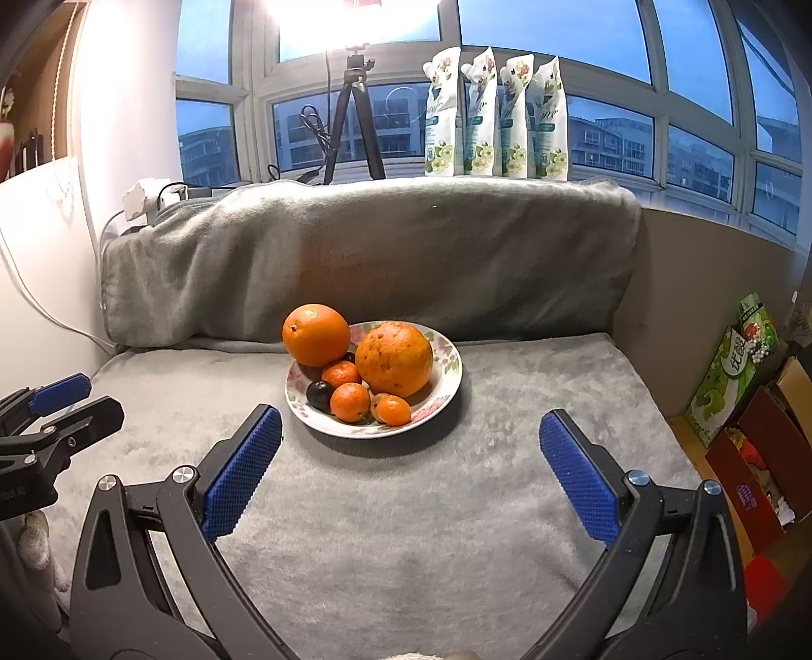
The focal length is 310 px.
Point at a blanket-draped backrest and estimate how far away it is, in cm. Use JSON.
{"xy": [375, 254], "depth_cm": 33.7}
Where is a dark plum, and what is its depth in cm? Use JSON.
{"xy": [319, 395], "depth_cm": 27.5}
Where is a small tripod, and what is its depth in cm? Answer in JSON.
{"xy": [367, 117], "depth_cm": 35.1}
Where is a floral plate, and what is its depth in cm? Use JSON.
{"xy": [446, 386], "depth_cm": 28.7}
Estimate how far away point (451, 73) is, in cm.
35.9
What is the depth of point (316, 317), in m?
0.290
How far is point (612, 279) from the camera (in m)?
0.334
